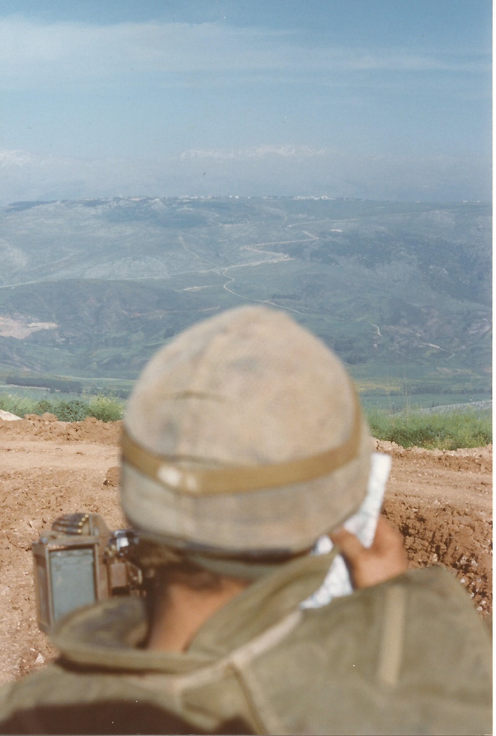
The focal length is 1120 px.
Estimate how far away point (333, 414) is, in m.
1.136
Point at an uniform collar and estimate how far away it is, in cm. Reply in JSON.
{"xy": [211, 642], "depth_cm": 114.9}
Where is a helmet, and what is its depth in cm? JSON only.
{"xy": [242, 438], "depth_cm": 108.9}
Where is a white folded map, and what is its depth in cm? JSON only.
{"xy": [356, 528], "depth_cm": 146.2}
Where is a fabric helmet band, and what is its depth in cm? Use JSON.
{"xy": [240, 473], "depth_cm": 109.0}
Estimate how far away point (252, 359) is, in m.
1.119
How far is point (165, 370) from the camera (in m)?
1.149
